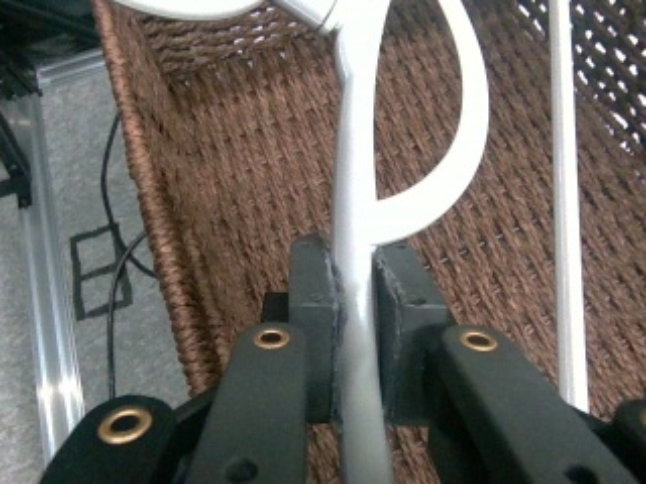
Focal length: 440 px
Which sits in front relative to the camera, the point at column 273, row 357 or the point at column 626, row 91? point at column 273, row 357
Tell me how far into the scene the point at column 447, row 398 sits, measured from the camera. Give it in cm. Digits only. 6.8
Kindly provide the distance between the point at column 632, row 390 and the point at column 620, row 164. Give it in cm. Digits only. 13.3
